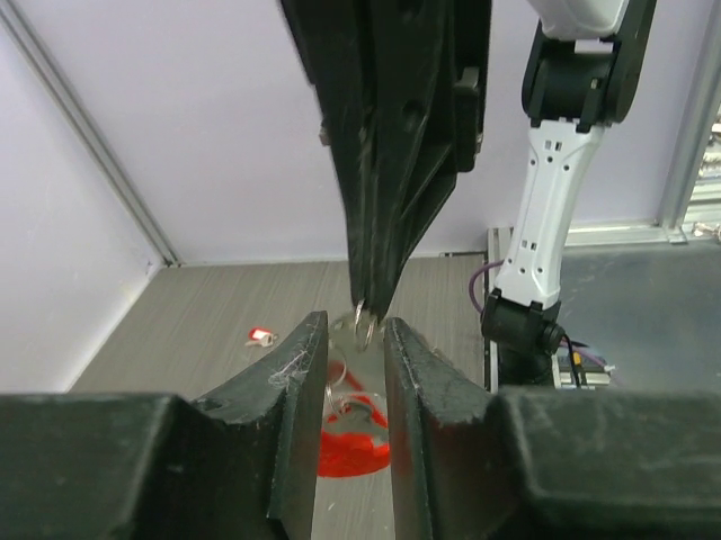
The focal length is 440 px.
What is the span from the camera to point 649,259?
0.692 m

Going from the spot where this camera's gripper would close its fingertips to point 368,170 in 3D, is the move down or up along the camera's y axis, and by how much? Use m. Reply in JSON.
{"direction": "up", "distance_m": 0.054}

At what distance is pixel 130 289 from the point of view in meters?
0.930

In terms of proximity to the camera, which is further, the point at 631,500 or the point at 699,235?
the point at 699,235

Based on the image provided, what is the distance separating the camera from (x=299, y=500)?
8.9 centimetres

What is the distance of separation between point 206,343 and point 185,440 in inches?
30.93

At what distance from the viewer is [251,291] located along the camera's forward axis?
33.64 inches

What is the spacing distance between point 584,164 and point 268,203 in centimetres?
59.5

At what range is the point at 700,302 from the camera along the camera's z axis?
61.4 centimetres

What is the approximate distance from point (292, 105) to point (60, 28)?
1.294 feet

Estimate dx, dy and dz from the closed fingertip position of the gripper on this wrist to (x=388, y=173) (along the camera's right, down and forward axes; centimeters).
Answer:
(1.2, -5.2, 0.9)

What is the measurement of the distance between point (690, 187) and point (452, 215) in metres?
0.372

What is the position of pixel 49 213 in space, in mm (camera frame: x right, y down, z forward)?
(-549, -104, 768)

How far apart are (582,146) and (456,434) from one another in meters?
0.441

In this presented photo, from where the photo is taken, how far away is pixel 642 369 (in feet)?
1.839

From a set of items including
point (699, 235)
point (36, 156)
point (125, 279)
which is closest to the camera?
point (699, 235)

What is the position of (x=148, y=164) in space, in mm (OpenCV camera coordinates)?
(-419, -212, 865)

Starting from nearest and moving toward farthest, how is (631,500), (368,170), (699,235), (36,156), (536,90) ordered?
(631,500), (368,170), (536,90), (699,235), (36,156)

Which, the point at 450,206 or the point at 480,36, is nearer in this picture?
the point at 480,36

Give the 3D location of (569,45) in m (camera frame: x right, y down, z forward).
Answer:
(0.191, -0.208, 0.400)

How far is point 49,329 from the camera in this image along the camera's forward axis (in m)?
0.762

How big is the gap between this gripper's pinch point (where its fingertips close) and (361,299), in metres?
0.025

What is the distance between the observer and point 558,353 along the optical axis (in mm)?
600

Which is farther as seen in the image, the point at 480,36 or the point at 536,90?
the point at 536,90

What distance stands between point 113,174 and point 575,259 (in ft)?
2.887

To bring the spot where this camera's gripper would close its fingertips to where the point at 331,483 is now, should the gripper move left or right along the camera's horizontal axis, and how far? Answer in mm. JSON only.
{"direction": "left", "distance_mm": 34}

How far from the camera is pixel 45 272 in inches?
29.87
